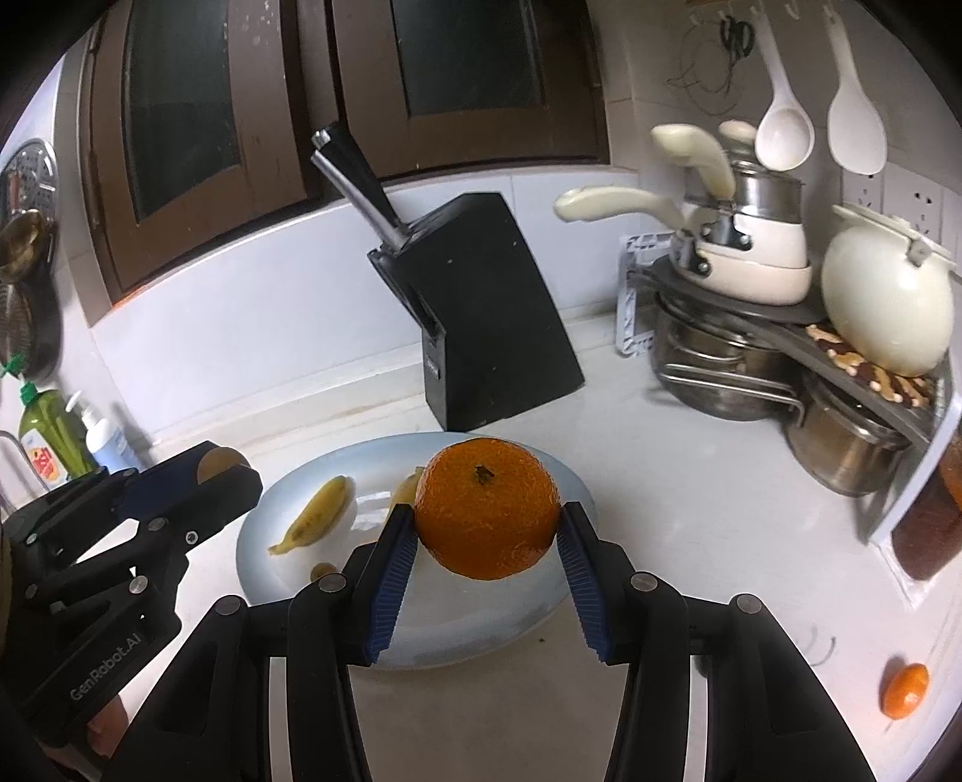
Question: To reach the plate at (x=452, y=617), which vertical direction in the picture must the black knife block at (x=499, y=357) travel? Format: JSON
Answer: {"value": "down"}

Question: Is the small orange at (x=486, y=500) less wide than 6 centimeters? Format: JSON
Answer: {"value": true}

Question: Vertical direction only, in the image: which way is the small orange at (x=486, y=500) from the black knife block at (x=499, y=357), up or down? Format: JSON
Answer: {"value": "down"}

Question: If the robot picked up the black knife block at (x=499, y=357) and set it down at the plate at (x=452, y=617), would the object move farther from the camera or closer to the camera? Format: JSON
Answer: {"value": "closer"}

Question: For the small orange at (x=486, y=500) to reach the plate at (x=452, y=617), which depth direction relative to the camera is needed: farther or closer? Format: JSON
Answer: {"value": "farther"}

